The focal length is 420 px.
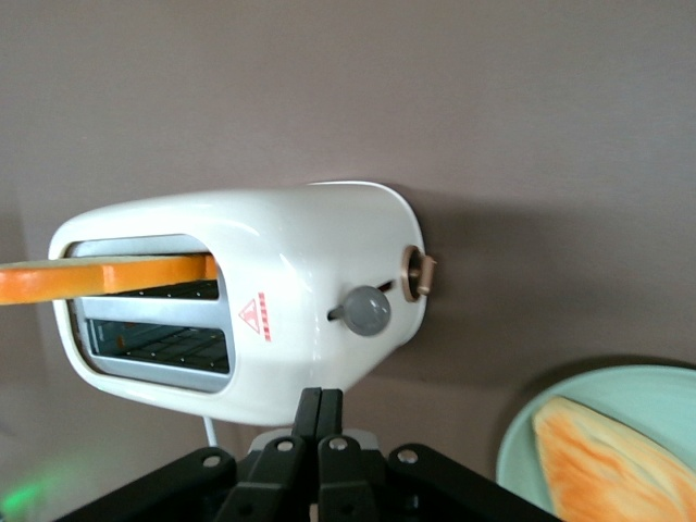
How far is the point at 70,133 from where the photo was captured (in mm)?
513

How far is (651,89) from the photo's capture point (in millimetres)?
247

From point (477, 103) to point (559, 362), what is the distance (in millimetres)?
191

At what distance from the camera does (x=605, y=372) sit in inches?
10.57

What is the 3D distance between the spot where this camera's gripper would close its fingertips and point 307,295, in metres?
0.056

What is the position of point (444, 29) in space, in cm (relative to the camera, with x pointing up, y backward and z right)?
(16.5, -29.5, 6.5)

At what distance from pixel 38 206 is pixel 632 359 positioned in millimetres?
699

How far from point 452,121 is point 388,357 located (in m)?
0.195

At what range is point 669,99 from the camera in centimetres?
24.4

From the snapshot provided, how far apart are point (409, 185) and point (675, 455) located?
0.251m

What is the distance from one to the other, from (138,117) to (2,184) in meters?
0.321

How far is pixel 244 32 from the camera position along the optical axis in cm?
37.4

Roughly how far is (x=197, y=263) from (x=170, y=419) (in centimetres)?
36.3

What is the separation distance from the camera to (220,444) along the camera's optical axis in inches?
18.60

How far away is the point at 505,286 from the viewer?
303 millimetres

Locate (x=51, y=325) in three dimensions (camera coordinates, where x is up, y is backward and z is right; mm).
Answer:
(-93, -605, -439)

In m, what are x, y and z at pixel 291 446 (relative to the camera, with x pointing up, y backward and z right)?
(-0.050, -0.113, -0.016)

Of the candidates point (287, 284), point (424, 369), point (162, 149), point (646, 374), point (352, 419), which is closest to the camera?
point (287, 284)

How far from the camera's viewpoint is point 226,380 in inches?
8.93

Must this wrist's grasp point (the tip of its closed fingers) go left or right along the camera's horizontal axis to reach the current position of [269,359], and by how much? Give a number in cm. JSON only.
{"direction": "left", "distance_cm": 3.1}

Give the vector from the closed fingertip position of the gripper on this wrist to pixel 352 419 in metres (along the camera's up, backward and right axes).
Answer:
(-0.091, -0.228, 0.010)

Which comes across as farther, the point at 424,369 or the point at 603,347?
the point at 424,369

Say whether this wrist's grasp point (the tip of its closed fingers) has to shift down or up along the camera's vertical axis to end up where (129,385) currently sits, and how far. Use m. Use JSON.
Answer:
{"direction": "down", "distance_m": 0.025}

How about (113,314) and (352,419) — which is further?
(352,419)

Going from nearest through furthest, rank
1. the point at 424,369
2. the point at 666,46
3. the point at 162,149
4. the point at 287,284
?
the point at 287,284 → the point at 666,46 → the point at 424,369 → the point at 162,149

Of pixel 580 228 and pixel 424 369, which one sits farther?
pixel 424 369

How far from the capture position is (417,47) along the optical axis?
30.6cm
